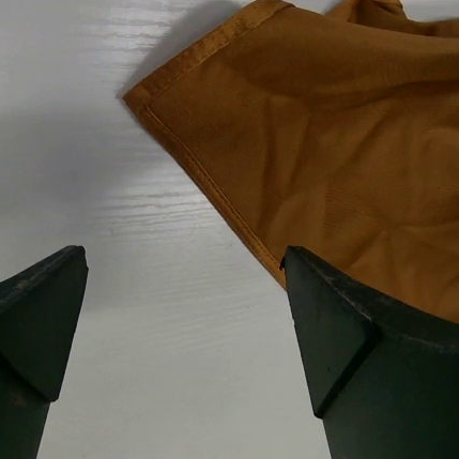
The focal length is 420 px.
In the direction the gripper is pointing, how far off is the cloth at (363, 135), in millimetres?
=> 88 millimetres ahead.
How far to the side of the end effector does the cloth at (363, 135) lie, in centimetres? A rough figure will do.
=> I'd say 9 centimetres to the right.
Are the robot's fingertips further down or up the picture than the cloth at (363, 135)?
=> The robot's fingertips are further down in the picture.
